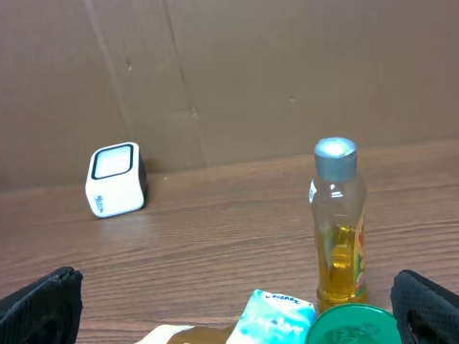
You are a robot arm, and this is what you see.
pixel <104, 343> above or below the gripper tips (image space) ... below
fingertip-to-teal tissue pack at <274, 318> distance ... 15.1 cm
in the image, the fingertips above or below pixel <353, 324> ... above
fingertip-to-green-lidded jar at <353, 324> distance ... 13.2 cm
